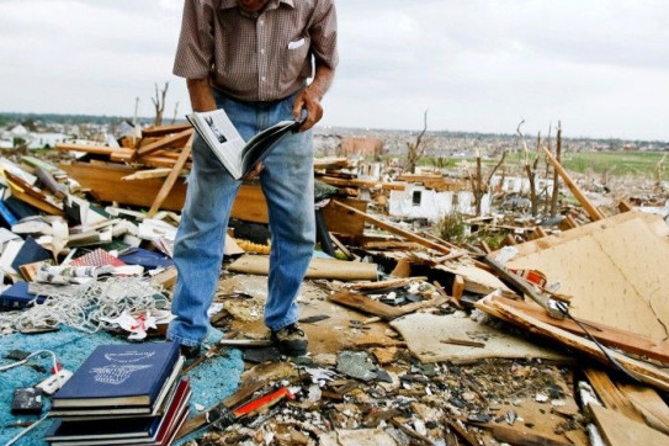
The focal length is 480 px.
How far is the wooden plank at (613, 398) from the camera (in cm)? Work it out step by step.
Edges: (582, 370), (644, 422)
Real size ≈ 38.7 cm
Apparent size = sqrt((644 - 582)^2 + (422 - 370)^2) = 81 px
Distance = focal length * real size / apparent size = 480 * 38.7 / 81 = 229.3 cm
